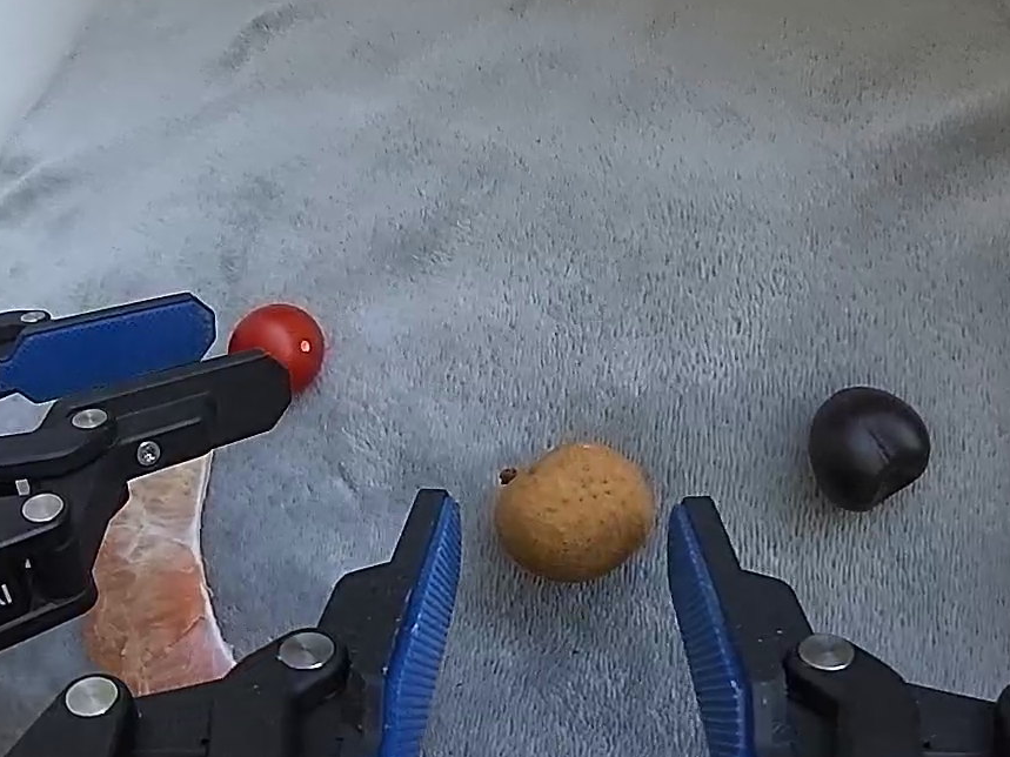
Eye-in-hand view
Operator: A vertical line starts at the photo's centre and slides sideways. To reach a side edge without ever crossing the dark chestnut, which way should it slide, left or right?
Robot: Left.
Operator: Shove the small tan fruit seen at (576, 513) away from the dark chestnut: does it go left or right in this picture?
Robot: Left.
